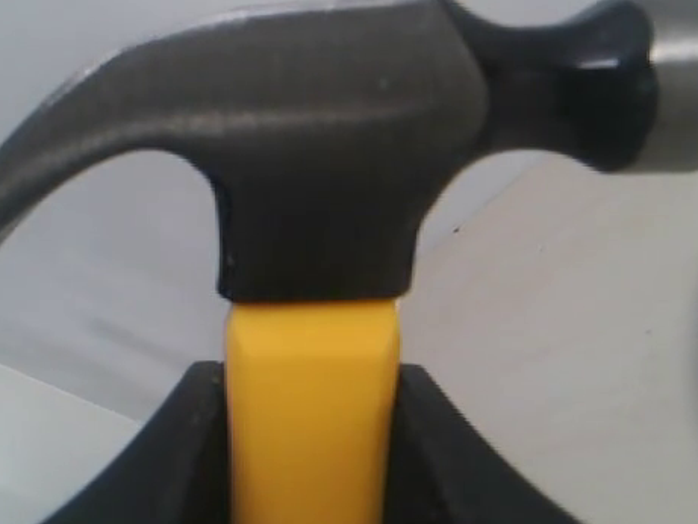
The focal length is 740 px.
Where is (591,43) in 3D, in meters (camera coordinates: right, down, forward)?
(0.028, -0.025, 0.087)

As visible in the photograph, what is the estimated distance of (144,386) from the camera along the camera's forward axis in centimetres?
97.3

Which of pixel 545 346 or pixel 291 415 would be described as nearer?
pixel 291 415

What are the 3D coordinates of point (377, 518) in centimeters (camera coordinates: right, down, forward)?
(0.4, 3.4, 10.4)

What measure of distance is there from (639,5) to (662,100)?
12 mm

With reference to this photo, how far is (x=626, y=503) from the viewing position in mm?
398

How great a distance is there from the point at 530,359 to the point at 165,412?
1.589 ft

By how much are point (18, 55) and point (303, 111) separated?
0.59 metres

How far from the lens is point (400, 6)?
8.3 centimetres

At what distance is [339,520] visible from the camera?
100 mm

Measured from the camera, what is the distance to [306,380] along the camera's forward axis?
9.3 cm

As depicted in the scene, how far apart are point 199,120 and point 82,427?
1.00 m

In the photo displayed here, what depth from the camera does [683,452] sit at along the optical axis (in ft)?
1.23

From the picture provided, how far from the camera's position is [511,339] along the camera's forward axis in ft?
1.96

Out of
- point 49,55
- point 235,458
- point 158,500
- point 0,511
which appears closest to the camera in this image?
point 158,500

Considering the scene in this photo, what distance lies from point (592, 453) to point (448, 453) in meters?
0.38

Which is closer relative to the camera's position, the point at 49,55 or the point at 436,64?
the point at 436,64

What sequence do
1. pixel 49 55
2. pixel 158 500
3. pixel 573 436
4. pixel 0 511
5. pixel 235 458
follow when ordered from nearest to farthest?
1. pixel 158 500
2. pixel 235 458
3. pixel 573 436
4. pixel 49 55
5. pixel 0 511

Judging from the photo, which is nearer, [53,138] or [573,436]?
[53,138]

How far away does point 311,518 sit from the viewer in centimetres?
10.0

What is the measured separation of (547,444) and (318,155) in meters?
0.44

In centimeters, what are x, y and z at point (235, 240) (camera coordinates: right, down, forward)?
(-1.4, -0.3, 9.0)

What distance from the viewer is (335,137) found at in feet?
0.27
